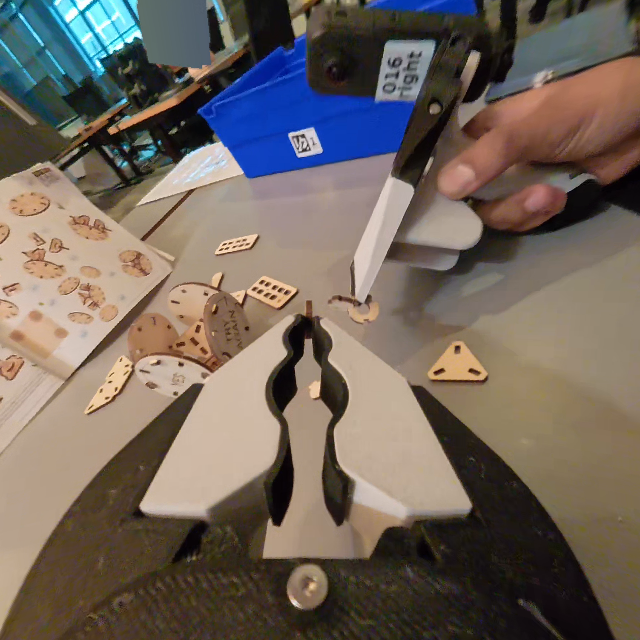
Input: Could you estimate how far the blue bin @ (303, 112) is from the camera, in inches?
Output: 16 in
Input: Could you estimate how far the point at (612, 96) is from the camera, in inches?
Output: 7 in
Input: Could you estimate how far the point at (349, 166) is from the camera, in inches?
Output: 17 in
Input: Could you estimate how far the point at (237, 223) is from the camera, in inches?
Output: 18 in
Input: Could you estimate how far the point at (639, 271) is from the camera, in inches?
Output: 7 in
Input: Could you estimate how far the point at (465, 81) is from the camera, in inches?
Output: 8 in
